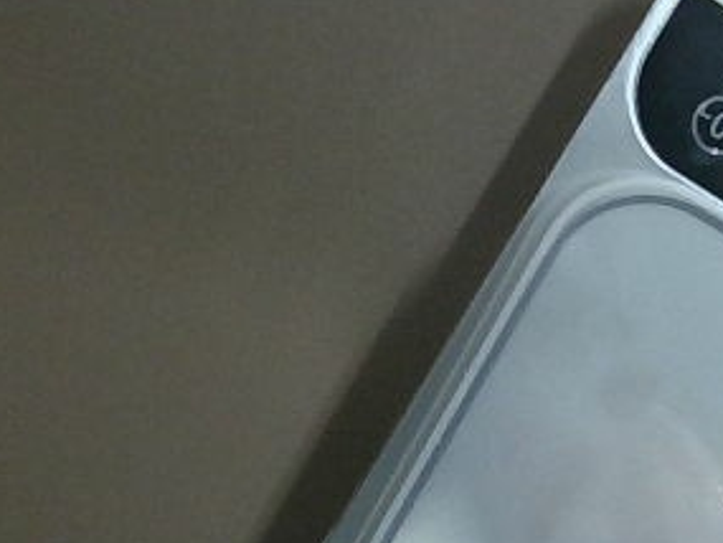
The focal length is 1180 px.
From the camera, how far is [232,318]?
25.2cm

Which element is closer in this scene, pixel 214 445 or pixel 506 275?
pixel 506 275

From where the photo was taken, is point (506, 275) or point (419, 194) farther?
point (419, 194)

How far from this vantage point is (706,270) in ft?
0.705

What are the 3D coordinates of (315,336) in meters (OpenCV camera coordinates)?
(-0.009, 0.014, 0.252)

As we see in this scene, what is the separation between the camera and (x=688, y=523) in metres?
0.217

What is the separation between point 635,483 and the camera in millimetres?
218

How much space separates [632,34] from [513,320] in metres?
0.073

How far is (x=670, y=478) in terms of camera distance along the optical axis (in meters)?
0.217

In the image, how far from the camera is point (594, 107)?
0.227 meters

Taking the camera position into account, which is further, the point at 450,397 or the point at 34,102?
the point at 34,102

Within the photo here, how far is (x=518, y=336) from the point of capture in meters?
0.216

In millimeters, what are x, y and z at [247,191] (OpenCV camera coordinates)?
(-23, -17, 250)

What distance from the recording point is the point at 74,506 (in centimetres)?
25.5

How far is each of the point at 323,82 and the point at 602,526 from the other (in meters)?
0.106

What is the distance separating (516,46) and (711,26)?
0.042 m

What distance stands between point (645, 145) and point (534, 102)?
1.21 inches

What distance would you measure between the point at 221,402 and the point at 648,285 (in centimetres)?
9.4

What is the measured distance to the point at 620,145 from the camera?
227 mm

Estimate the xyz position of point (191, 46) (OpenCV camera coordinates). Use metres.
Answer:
(-0.034, -0.046, 0.249)

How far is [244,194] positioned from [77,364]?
1.93 inches
